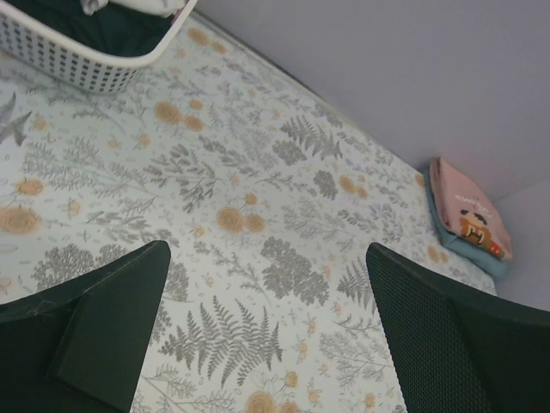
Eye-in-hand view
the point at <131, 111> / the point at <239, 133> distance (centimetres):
16.9
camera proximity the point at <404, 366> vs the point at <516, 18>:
point at <404, 366>
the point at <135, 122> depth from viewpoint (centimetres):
45.2
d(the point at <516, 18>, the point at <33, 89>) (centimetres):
74.9
